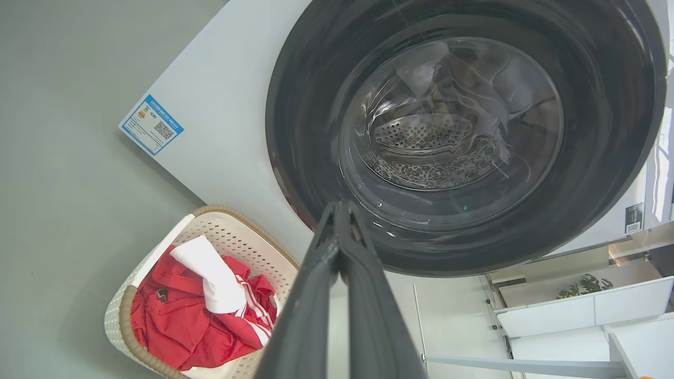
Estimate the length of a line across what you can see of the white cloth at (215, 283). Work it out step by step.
Actual size ≈ 13.5 cm
Opposite edges: (187, 242), (234, 312)
Size in the image = √((234 − 187)² + (312 − 242)²) = 84 px
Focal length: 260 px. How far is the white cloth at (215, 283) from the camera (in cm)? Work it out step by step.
Depth = focal length × actual size ÷ size in the image = 260 × 13.5 ÷ 84 = 41.8 cm
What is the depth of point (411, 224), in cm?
48.2
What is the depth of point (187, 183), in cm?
49.9
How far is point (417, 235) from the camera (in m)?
0.483
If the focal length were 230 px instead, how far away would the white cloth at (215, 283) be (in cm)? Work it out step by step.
Depth = focal length × actual size ÷ size in the image = 230 × 13.5 ÷ 84 = 37.0 cm
